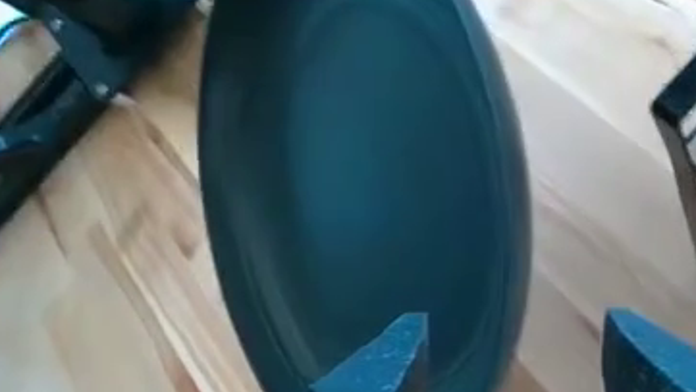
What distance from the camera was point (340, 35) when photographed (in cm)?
21.3

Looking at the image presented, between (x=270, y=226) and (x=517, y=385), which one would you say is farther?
(x=517, y=385)

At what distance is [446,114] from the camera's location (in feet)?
0.571

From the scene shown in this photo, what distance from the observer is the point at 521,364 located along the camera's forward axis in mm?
335

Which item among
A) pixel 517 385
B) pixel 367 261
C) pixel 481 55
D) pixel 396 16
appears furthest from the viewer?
pixel 517 385

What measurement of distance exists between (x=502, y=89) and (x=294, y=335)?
13.7cm

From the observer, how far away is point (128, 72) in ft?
1.839

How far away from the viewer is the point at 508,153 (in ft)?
0.508

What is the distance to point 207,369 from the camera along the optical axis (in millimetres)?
443

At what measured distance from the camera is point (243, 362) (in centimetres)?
43.1

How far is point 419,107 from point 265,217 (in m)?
0.097

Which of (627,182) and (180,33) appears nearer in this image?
(627,182)

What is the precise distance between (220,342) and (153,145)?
18.4 centimetres

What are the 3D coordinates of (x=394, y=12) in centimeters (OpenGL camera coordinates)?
(1.5, 5.5, -19.0)

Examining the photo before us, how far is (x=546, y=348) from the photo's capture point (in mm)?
330

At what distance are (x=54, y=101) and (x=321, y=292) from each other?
1.433ft

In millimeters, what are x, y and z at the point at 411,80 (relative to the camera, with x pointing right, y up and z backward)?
(19, 34, -186)

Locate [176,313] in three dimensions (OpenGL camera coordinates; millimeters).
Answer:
(-121, -86, -473)

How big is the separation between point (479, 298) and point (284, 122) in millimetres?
109

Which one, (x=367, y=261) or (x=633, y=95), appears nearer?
(x=367, y=261)

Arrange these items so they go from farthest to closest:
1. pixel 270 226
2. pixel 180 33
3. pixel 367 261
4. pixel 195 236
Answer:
pixel 180 33 → pixel 195 236 → pixel 270 226 → pixel 367 261

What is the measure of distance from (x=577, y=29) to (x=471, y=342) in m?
0.278

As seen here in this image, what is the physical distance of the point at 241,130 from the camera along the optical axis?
26.0 centimetres
